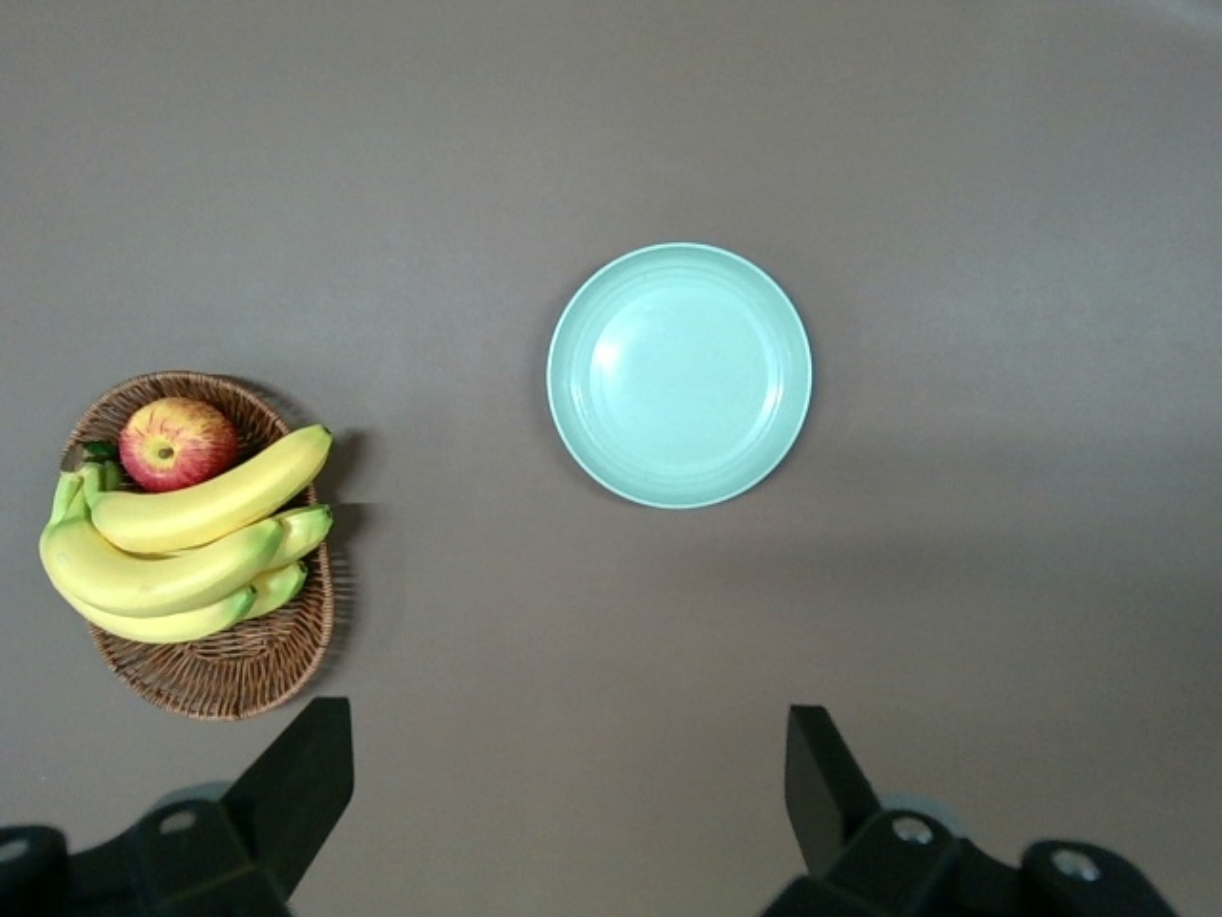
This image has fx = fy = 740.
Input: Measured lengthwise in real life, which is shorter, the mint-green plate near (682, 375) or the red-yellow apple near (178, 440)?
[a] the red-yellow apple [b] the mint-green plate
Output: a
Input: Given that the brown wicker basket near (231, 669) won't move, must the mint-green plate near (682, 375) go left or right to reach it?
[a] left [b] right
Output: a
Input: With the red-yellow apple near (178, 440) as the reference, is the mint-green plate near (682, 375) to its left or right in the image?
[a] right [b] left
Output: a
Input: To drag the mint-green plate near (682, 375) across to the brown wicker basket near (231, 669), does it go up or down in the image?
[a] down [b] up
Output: a
